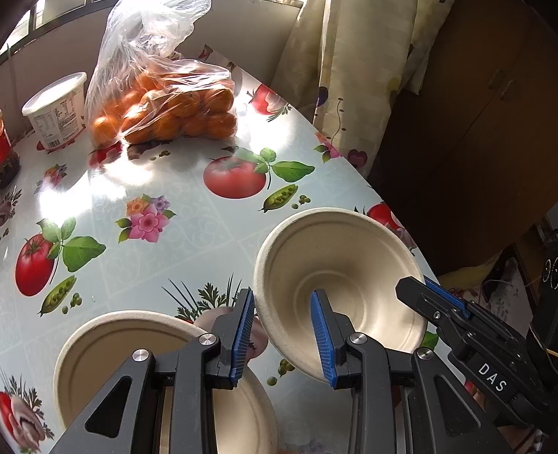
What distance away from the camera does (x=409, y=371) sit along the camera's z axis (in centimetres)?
5.9

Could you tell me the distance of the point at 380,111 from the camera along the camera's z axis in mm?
364

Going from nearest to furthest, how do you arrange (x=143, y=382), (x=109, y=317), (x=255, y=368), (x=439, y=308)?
(x=143, y=382)
(x=109, y=317)
(x=439, y=308)
(x=255, y=368)

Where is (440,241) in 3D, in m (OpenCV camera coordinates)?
(0.644, 0.050, 0.732)

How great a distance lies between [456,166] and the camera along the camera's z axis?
597mm

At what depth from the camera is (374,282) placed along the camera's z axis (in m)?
0.176

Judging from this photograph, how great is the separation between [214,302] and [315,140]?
0.232 metres

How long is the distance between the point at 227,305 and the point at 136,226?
0.111 meters

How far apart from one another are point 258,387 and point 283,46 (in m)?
0.682

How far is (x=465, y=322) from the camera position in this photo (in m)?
0.087

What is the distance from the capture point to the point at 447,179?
2.098 ft

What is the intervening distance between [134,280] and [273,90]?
0.600 meters

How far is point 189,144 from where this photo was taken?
0.254 metres

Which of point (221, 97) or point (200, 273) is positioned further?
point (221, 97)

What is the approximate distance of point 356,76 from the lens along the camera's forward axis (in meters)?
0.330

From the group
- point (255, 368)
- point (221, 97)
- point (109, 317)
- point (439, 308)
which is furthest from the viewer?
point (221, 97)

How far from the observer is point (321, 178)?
0.269 m

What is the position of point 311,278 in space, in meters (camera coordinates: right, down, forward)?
(0.026, 0.041, 0.176)

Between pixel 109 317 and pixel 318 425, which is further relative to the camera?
pixel 318 425

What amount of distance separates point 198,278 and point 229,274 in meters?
0.026

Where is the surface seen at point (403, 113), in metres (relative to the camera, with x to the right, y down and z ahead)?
(0.464, -0.432, 0.675)

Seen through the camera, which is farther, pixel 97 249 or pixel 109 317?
pixel 97 249

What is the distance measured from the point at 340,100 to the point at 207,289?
39.1cm
